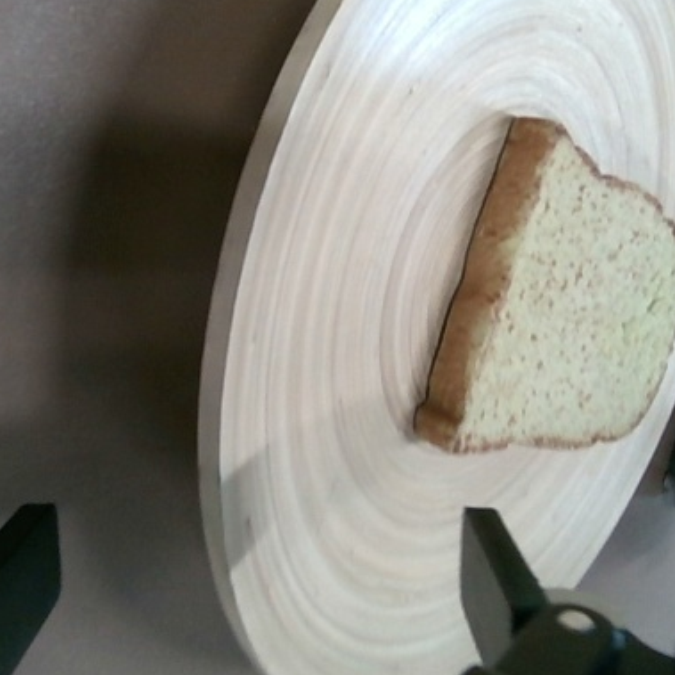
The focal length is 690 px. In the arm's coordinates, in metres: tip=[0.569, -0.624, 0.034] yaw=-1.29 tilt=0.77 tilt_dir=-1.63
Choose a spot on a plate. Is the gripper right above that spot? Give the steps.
Plate: pixel (405, 173)
Spot straight below the gripper: (239, 532)
Error right in the image ≈ 0.075 m
Error up in the image ≈ 0.077 m
Image right, in the arm's axes = (cos(yaw), sin(yaw)) = (cos(-1.29), sin(-1.29)) = (0.277, -0.961)
Image up, in the arm's axes = (-sin(yaw), cos(yaw)) = (0.961, 0.277)
Move = error right × image right + error up × image up = 0.075 × (0.277, -0.961) + 0.077 × (0.961, 0.277) = (0.095, -0.051) m
New position = tip + move = (0.569, -0.624) + (0.095, -0.051) = (0.664, -0.675) m
Length of the move = √(0.095² + (-0.051)²) = 0.108 m
Lined up (within 0.02 m)? 0.108 ≥ 0.02, so no
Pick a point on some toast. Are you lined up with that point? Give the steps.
Toast: pixel (565, 300)
Spot straight below the gripper: (239, 532)
Error right in the image ≈ 0.157 m
Error up in the image ≈ 0.021 m
Image right, in the arm's axes = (cos(yaw), sin(yaw)) = (cos(-1.29), sin(-1.29)) = (0.277, -0.961)
Image up, in the arm's axes = (-sin(yaw), cos(yaw)) = (0.961, 0.277)
Move = error right × image right + error up × image up = 0.157 × (0.277, -0.961) + 0.021 × (0.961, 0.277) = (0.064, -0.145) m
New position = tip + move = (0.569, -0.624) + (0.064, -0.145) = (0.633, -0.769) m
Length of the move = √(0.064² + (-0.145)²) = 0.158 m
Lined up (within 0.02 m)? 0.158 ≥ 0.02, so no
